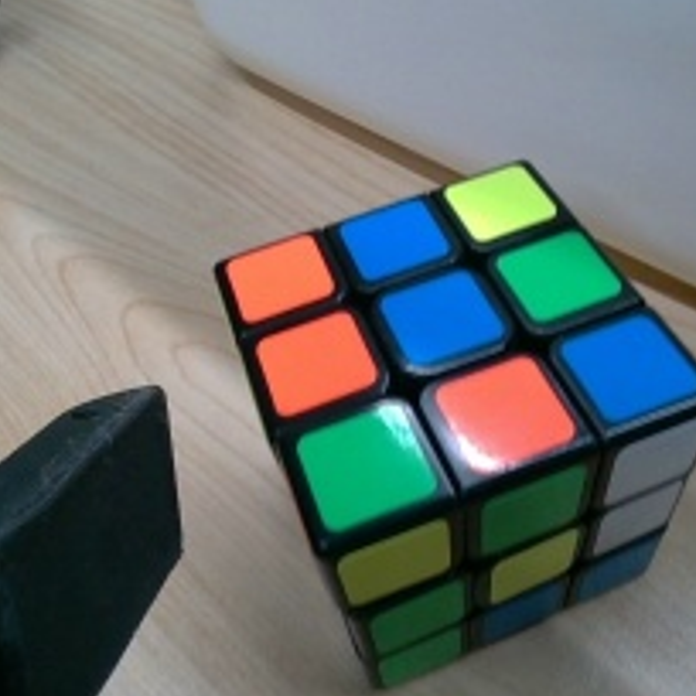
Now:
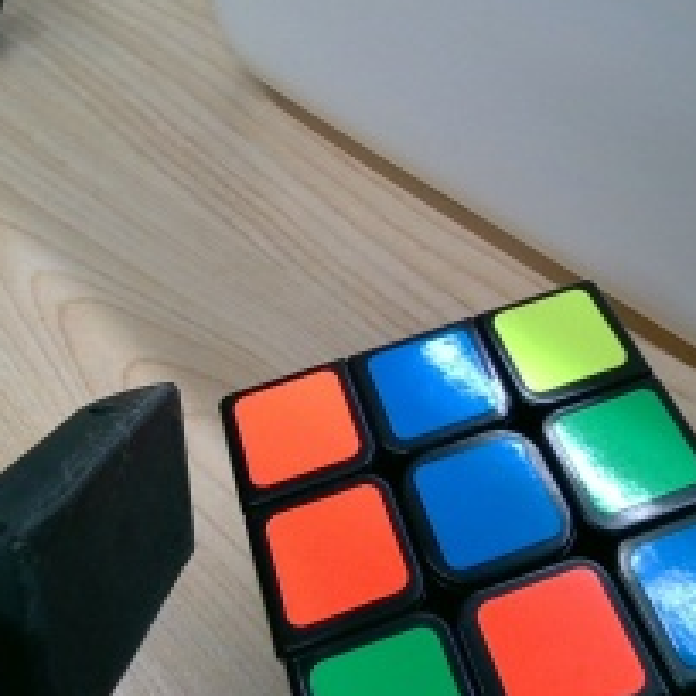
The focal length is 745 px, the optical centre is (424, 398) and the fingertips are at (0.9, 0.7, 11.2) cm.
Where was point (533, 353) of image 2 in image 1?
[479, 213]
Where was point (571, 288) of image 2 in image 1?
[510, 165]
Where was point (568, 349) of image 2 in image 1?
[508, 209]
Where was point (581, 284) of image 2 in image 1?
[519, 162]
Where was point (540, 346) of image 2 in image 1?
[485, 208]
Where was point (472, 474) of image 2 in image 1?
[431, 299]
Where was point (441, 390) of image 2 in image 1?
[402, 244]
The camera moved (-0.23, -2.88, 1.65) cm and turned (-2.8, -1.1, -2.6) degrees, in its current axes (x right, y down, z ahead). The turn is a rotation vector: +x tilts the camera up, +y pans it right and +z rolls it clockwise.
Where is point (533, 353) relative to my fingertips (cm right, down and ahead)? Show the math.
Match in image 1: (479, 213)
Lens distortion: small
Corrected for the turn = (479, 213) rotated by (2.8, 1.1, 2.6) degrees = (504, 177)
Disparity in y = 177 - 353 = -176 px
Pixels from centre = 177 - 398 = -221 px
Depth = (focal length × move down - pixels from centre × move ahead) / disparity = (745 × (-2.88) - (-221) × 1.65) / (-176) = (-2145.6 - (-364.65)) / (-176) = -1780.95 / (-176) = 10.1 cm
Right of the camera = (x - centre x) × depth / focal length = (533 - 424) × 10.1 / 745 = 1.5 cm
Down from the camera = (y - centre y) × depth / focal length = (353 - 398) × 10.1 / 745 = -0.6 cm
Offset = (right, down, depth) - fingertips = (1.5, -0.6, 10.1) - (0.9, 0.7, 11.2) = (0.6, -1.3, -1.1) cm
Between the fingers? maybe
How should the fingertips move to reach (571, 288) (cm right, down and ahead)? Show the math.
Match in image 1: (510, 165)
Lens distortion: small
Corrected for the turn = (510, 165) rotated by (2.8, 1.1, 2.6) degrees = (538, 128)
Disparity in y = 128 - 288 = -160 px
Pixels from centre = 128 - 398 = -270 px
Depth = (focal length × move down - pixels from centre × move ahead) / disparity = (745 × (-2.88) - (-270) × 1.65) / (-160) = (-2145.6 - (-445.5)) / (-160) = -1700.1 / (-160) = 10.6 cm
Right of the camera = (x - centre x) × depth / focal length = (571 - 424) × 10.6 / 745 = 2.1 cm
Down from the camera = (y - centre y) × depth / focal length = (288 - 398) × 10.6 / 745 = -1.6 cm
Offset = (right, down, depth) - fingertips = (2.1, -1.6, 10.6) - (0.9, 0.7, 11.2) = (1.2, -2.3, -0.6) cm
Between the fingers? no
